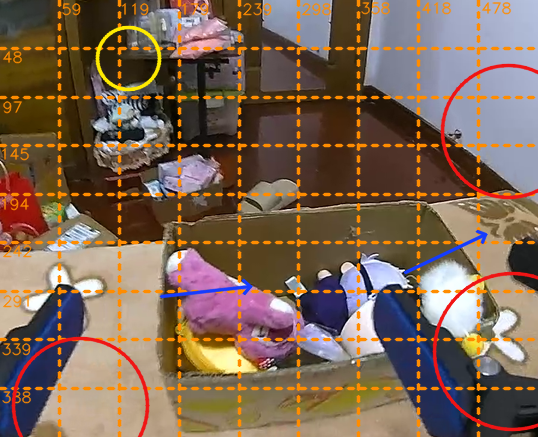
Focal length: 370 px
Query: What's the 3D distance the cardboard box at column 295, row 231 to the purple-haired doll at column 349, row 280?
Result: 7.2 centimetres.
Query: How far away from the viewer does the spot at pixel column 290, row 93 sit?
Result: 202.3 centimetres.
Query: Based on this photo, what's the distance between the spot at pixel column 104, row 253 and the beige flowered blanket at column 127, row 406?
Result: 19.7 centimetres.
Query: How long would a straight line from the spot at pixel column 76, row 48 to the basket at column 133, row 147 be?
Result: 38.5 centimetres.
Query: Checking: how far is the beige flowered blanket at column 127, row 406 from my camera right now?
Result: 26.7 centimetres.
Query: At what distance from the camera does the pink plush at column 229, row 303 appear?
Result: 24.2 centimetres.
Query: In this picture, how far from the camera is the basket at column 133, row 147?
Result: 112.4 centimetres.
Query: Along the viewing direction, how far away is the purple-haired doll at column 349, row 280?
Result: 34.2 centimetres.
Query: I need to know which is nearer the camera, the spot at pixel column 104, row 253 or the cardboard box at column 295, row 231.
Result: The cardboard box at column 295, row 231.
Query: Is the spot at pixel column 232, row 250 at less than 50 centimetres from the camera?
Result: Yes.
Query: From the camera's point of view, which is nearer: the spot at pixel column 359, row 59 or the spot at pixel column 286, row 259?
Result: The spot at pixel column 286, row 259.
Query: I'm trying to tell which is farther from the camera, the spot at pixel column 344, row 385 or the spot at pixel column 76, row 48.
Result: The spot at pixel column 76, row 48.
